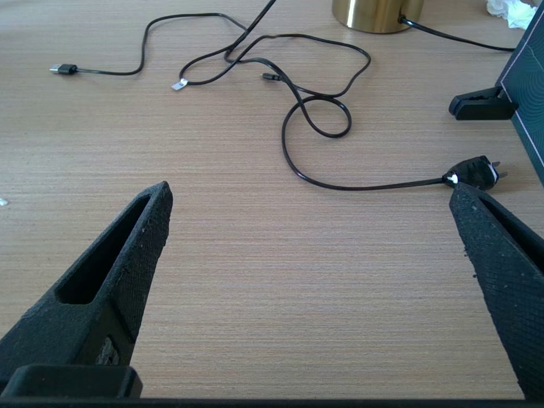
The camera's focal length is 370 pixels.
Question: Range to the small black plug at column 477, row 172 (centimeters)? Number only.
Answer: 32.6

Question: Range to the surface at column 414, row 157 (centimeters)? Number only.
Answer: 36.1

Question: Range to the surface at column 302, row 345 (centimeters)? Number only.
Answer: 26.8

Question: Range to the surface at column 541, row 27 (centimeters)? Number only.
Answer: 33.6

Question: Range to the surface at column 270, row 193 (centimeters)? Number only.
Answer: 34.2

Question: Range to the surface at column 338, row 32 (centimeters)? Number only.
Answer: 47.7

